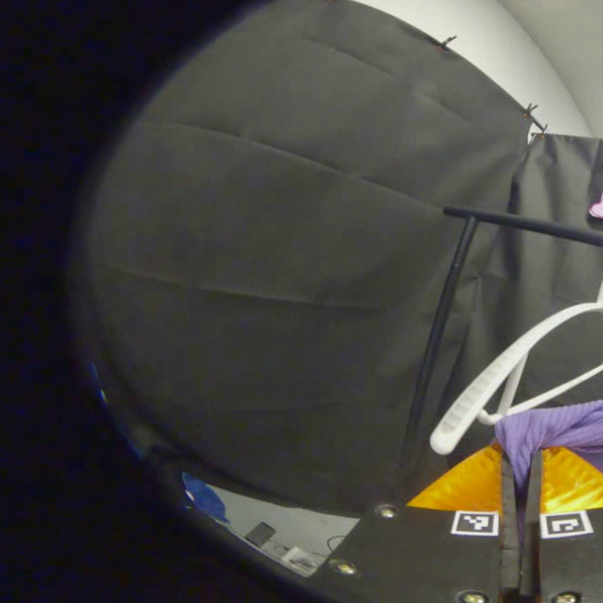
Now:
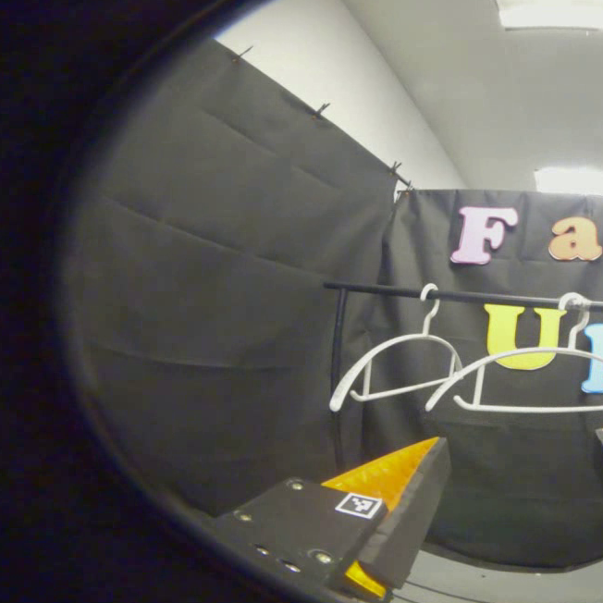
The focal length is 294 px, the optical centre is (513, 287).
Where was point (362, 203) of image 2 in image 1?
[491, 138]
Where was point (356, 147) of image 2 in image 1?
[488, 80]
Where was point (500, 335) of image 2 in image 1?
out of view
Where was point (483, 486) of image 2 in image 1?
hidden
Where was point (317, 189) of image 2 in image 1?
[442, 113]
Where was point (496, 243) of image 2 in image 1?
out of view
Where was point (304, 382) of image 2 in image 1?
[394, 327]
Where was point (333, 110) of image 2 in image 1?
[459, 44]
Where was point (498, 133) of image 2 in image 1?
out of view
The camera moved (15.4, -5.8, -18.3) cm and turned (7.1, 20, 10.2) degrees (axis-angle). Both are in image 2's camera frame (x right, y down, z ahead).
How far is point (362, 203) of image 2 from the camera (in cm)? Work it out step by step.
Same point in image 1: (491, 138)
Lens distortion: too large to triangulate
Estimated depth ≈ 126.1 cm
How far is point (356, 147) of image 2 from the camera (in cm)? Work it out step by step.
Same point in image 1: (488, 80)
Lens distortion: too large to triangulate
Estimated depth ≈ 117.2 cm
